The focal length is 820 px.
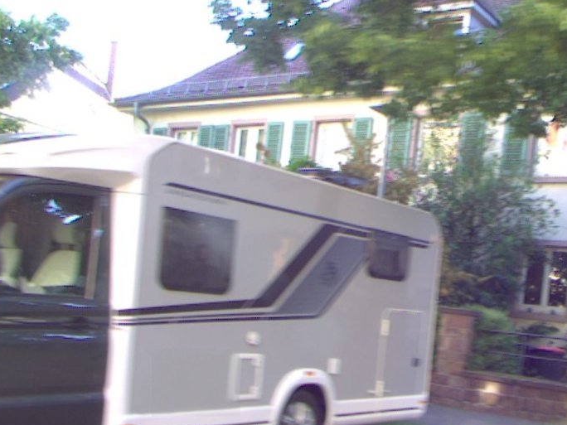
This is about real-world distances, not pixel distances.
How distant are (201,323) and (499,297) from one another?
32.8ft

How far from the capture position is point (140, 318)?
6.16 m

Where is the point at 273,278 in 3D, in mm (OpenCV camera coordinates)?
(-81, 559, 7273)

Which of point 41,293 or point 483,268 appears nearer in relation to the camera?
point 41,293

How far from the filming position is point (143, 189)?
6262mm

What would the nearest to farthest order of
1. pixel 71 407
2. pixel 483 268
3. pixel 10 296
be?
pixel 10 296, pixel 71 407, pixel 483 268

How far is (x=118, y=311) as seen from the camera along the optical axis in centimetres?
617

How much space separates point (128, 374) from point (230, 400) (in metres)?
1.09

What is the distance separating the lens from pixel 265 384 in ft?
23.7

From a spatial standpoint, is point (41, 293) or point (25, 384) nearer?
point (25, 384)

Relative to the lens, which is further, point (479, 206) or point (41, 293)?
point (479, 206)

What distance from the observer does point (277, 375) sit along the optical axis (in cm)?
730

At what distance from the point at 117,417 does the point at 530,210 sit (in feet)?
36.2

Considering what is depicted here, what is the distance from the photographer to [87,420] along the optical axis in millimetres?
5896

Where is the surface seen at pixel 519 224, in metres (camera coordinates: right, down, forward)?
(4.85, 0.19, 16.54)

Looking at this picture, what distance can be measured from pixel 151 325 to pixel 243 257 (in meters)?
1.06

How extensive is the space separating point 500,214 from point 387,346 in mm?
8531

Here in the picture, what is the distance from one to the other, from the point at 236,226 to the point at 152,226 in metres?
0.82

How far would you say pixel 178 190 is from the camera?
6.49 meters

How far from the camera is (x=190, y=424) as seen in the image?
655 cm

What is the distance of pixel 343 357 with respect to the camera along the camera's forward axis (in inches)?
316

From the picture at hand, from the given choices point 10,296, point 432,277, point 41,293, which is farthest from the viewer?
point 432,277

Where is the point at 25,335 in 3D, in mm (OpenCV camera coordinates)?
(-1663, 795, 5638)
